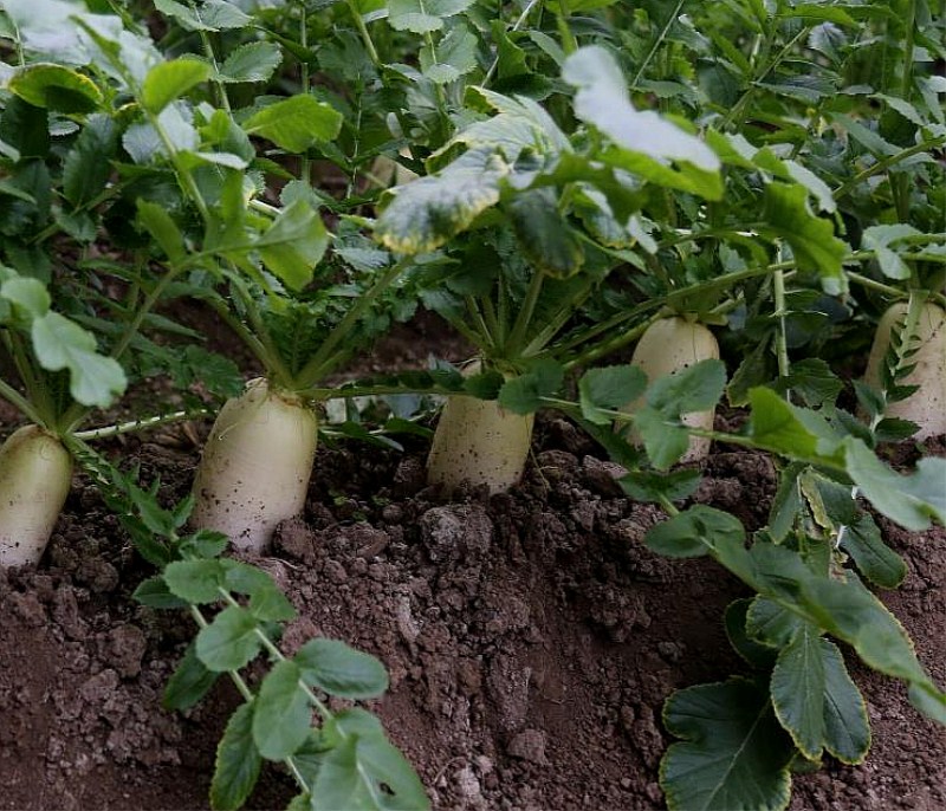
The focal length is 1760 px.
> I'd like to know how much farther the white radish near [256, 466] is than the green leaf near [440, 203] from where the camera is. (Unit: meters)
0.192 m
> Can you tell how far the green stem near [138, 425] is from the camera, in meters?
1.123 m
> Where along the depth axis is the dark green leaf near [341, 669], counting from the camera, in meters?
0.890 m
